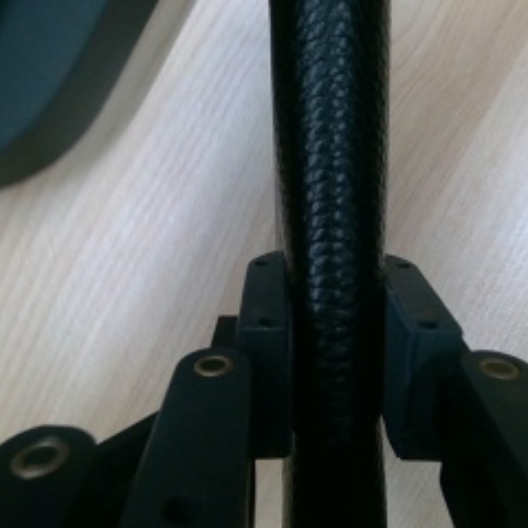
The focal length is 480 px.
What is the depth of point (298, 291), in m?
0.089
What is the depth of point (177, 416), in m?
0.061
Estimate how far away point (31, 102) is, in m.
0.206
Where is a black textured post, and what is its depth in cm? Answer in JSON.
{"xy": [328, 31], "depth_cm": 8.1}
